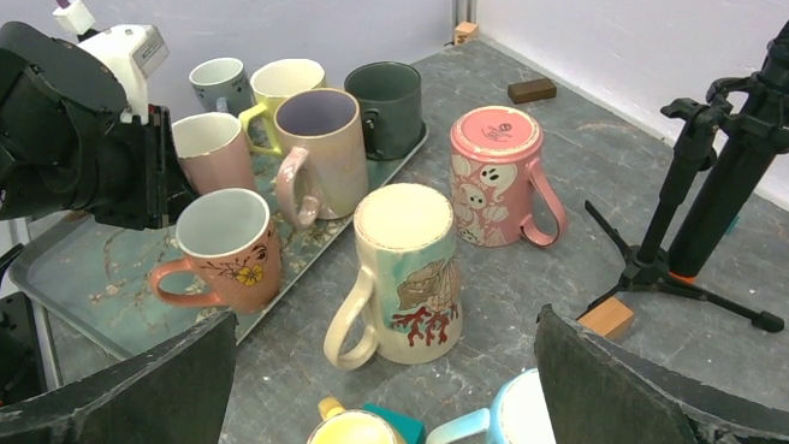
Sweeping your gaze up the frame from its lower edge, which would you notice first, the tall cream mug at (407, 273) or the pink patterned mug at (497, 159)?
Answer: The tall cream mug.
Suppose the picture is drawn on a screen starting at its bottom row. Which shows up first, the pink patterned mug at (497, 159) or the tall cream mug at (407, 273)?
Answer: The tall cream mug.
